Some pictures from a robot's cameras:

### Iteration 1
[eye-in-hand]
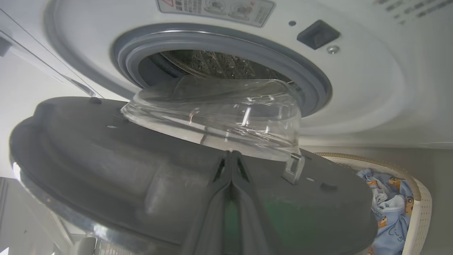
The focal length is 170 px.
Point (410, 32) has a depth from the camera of 11.9 centimetres.
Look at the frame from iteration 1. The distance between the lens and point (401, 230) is 32.0 centimetres.
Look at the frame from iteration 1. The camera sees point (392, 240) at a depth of 32.8 centimetres.

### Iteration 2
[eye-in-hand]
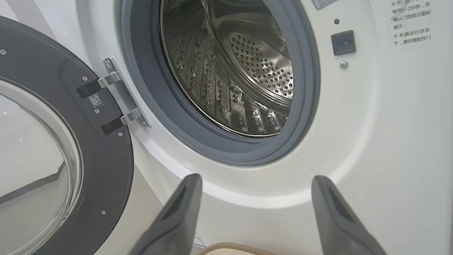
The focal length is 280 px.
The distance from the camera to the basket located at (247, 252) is 51.4 centimetres.
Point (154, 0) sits 47.0 centimetres from the camera.
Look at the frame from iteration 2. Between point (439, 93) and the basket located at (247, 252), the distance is 41.5 centimetres.

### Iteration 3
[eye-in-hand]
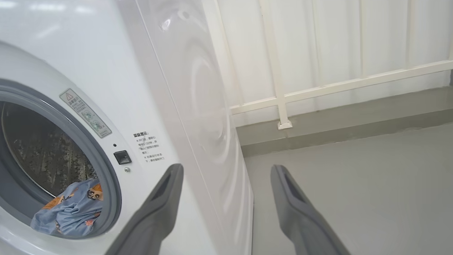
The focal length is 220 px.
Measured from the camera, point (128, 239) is 6.3 centimetres away.
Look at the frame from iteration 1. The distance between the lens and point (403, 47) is 13.6 centimetres.
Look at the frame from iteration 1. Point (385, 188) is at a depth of 39.4 centimetres.
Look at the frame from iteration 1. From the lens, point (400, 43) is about 13.3 centimetres away.
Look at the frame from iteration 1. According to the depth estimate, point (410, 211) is 32.3 centimetres from the camera.
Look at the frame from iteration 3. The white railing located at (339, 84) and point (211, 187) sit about 99.0 centimetres from each other.
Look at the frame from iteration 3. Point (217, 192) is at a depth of 43.7 centimetres.
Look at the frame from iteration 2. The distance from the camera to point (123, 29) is 46.3 centimetres.
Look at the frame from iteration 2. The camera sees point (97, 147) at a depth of 51.2 centimetres.
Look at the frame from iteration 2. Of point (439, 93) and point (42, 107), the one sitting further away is point (42, 107).
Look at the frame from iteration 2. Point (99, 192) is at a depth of 51.6 centimetres.
